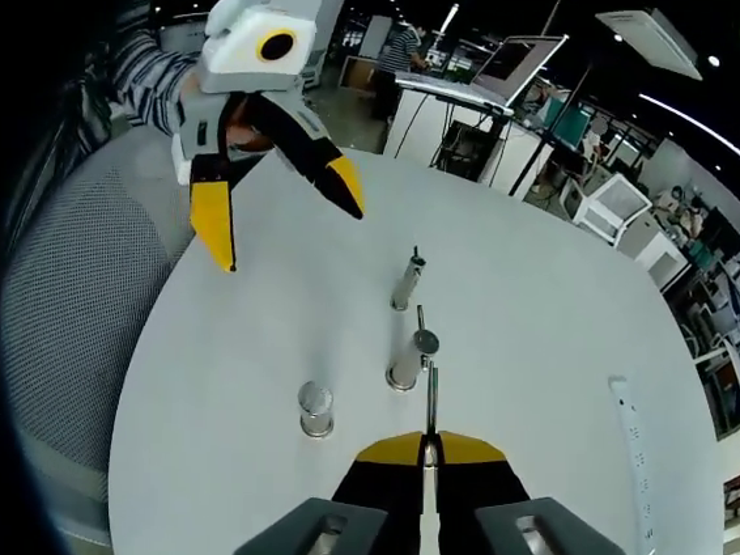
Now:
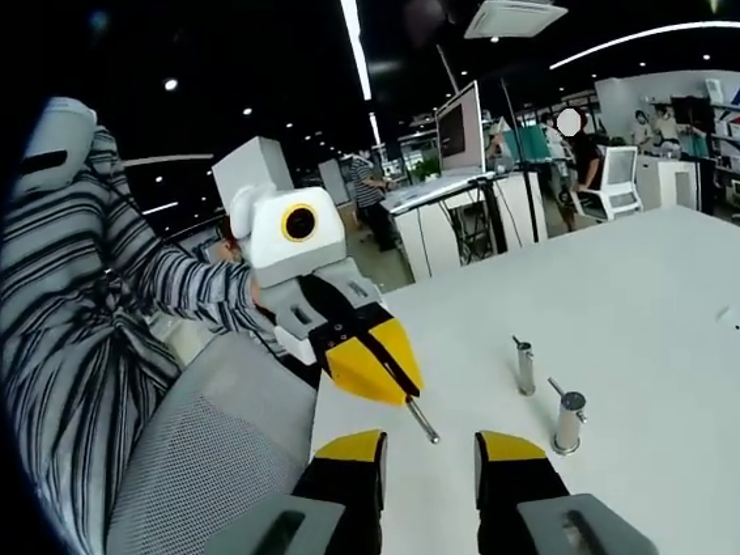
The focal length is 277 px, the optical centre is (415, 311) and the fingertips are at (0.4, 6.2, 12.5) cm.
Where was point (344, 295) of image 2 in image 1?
[299, 123]
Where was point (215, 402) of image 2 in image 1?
[126, 182]
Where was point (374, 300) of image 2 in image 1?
[324, 136]
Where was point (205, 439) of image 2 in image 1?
[101, 218]
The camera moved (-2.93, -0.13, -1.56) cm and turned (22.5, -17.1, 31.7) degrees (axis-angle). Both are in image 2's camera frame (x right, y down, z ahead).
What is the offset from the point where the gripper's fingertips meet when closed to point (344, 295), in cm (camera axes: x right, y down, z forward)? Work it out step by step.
In image 1: (299, 123)
Lens distortion: too large to triangulate
Depth ≈ 18.8 cm
Right of the camera ≈ -5.0 cm
Down from the camera ≈ -1.1 cm
From the fingertips = (right, down, depth) − fingertips = (-5.0, -1.1, 18.8) − (0.4, 6.2, 12.5) = (-5.4, -7.3, 6.3) cm
Would the fingertips close on that exact spot? no
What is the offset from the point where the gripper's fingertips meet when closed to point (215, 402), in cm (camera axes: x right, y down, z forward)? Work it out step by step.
In image 1: (126, 182)
Lens distortion: too large to triangulate
Depth ≈ 24.6 cm
Right of the camera ≈ -23.4 cm
Down from the camera ≈ 10.6 cm
From the fingertips = (right, down, depth) − fingertips = (-23.4, 10.6, 24.6) − (0.4, 6.2, 12.5) = (-23.8, 4.4, 12.1) cm
Would the fingertips close on that exact spot? no
